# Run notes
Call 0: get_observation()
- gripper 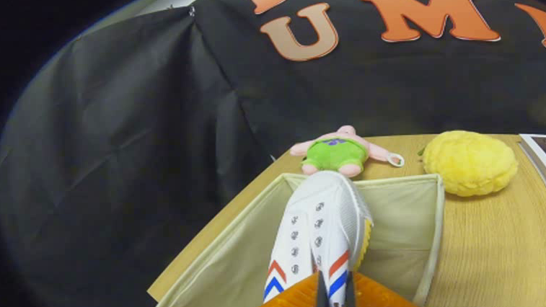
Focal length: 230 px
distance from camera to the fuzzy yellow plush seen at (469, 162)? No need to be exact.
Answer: 0.22 metres.
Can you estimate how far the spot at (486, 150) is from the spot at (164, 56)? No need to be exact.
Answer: 0.95 metres.
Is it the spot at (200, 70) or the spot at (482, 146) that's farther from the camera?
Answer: The spot at (200, 70).
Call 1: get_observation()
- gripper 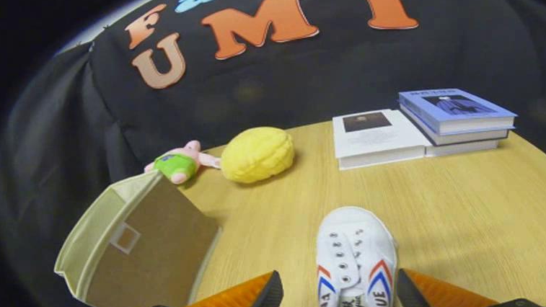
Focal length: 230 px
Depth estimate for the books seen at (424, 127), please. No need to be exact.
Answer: 0.34 metres.
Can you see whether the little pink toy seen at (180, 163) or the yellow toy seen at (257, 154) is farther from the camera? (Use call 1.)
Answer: The little pink toy.
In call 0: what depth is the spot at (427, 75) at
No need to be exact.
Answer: 0.46 metres.
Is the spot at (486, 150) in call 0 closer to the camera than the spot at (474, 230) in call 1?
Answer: No.
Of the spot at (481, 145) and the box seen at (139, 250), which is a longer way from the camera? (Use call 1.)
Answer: The spot at (481, 145).
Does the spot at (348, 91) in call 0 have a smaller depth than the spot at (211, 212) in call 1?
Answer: No.
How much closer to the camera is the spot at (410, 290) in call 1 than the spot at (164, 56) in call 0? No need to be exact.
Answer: 0.62 metres.
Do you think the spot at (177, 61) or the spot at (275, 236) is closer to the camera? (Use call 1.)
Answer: The spot at (275, 236).
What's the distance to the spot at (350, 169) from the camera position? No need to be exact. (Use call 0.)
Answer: 0.38 metres.
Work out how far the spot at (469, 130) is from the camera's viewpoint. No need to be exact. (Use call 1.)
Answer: 0.27 metres.
